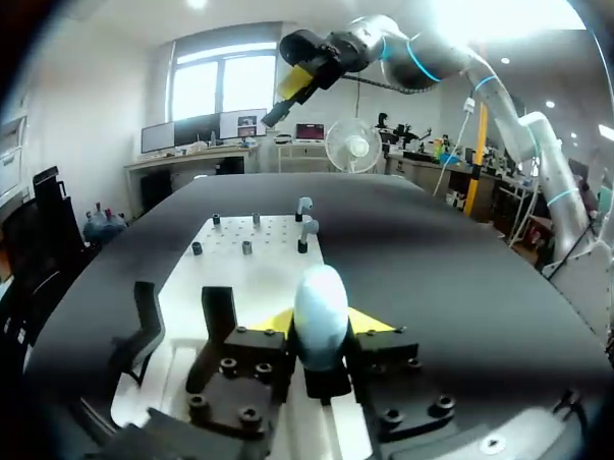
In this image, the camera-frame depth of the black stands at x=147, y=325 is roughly 10.6 centimeters.
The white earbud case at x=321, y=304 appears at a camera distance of 8.5 centimeters.
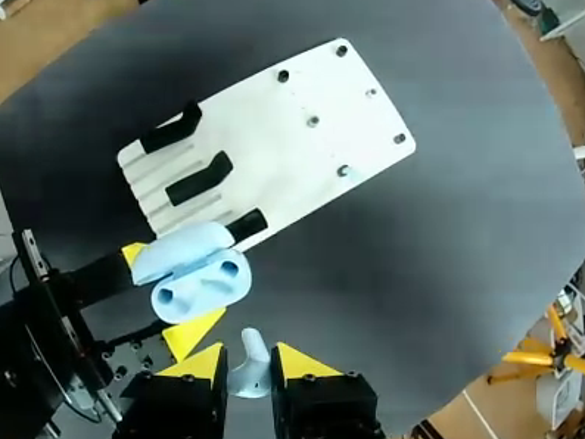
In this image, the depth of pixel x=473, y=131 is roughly 35.7 centimeters.
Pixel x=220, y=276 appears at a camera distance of 13.8 centimeters.
